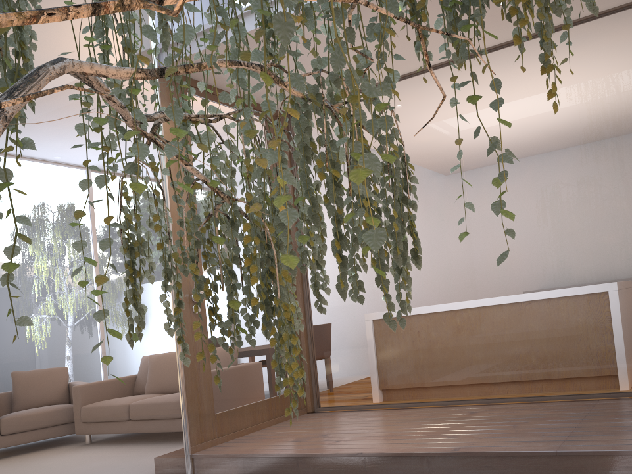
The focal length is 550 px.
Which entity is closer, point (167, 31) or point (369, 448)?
point (167, 31)

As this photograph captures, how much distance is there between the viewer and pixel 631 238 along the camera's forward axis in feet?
10.1

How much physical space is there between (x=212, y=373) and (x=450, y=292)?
1669mm

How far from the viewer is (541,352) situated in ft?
11.1

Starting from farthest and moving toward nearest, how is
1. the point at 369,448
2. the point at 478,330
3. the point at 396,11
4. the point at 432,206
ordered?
the point at 432,206 → the point at 478,330 → the point at 369,448 → the point at 396,11

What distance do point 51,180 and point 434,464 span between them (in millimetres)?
2483

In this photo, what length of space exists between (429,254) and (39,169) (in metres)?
2.30

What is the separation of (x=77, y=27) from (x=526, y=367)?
336cm

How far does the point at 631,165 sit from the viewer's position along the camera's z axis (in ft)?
10.2

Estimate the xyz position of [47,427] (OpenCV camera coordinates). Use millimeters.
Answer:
(-1262, 951, 3123)

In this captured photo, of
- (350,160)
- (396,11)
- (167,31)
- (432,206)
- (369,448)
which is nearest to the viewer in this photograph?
(396,11)

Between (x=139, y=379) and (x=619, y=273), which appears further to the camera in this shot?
(x=139, y=379)

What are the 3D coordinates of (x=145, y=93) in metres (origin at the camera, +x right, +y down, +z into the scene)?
(-1.02, -0.88, 3.93)

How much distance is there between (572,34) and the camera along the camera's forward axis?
3.42 m

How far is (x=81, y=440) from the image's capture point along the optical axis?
3.23 meters

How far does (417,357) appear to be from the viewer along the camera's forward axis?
3978 mm

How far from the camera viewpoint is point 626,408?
275 cm

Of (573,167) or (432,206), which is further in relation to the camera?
(432,206)

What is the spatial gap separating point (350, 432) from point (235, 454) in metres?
0.67

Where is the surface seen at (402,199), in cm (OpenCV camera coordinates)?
(18, -8, 121)

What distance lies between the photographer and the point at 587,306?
10.6 feet

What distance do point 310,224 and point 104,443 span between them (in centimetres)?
237

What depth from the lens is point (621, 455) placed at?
207cm
